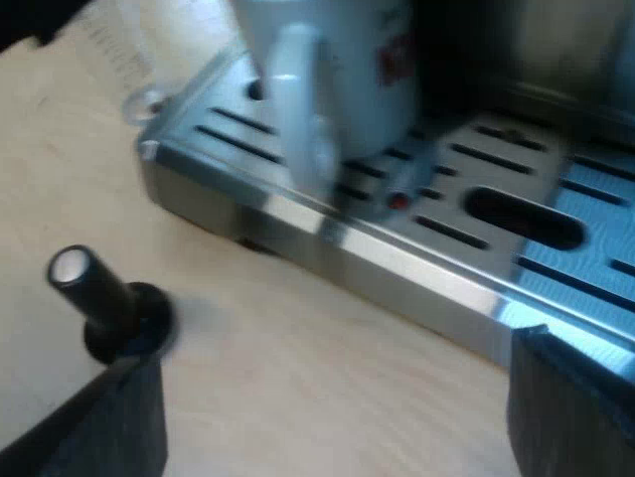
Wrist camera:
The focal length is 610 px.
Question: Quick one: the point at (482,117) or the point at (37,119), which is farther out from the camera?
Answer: The point at (37,119)

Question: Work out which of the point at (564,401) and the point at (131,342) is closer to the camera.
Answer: The point at (564,401)

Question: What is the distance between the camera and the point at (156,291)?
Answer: 34.5 cm

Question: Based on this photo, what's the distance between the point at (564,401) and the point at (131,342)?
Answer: 27.8 cm

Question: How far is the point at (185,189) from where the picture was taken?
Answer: 34.5 cm

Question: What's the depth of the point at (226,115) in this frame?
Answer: 34.8 cm

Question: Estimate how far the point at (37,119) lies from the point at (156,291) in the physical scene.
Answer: 20.7 cm

